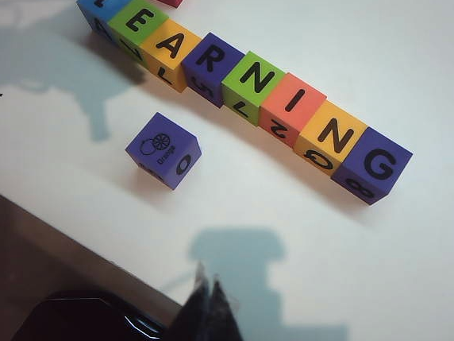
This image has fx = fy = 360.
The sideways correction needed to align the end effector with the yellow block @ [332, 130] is 0.096 metres to the right.
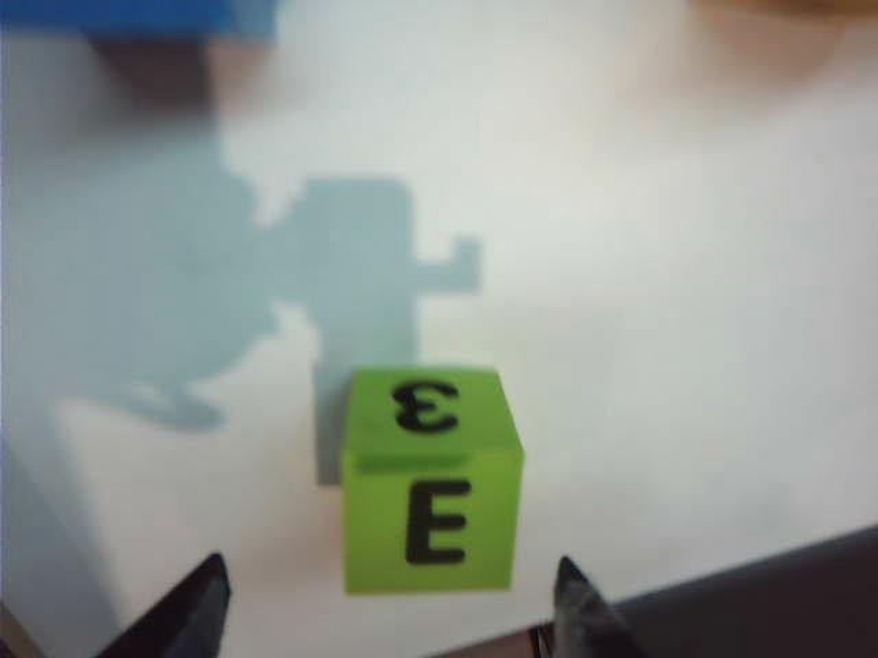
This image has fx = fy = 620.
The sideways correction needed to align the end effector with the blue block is 0.065 metres to the left.
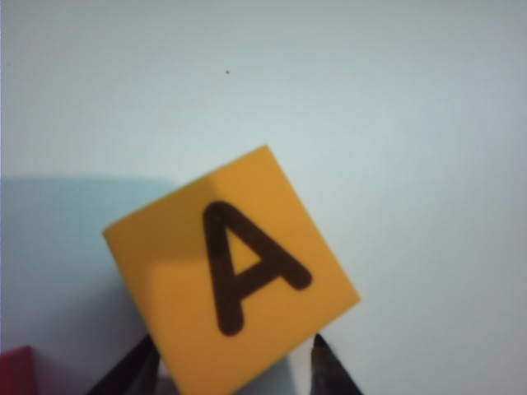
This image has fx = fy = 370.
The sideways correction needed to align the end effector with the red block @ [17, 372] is 0.067 metres to the left.
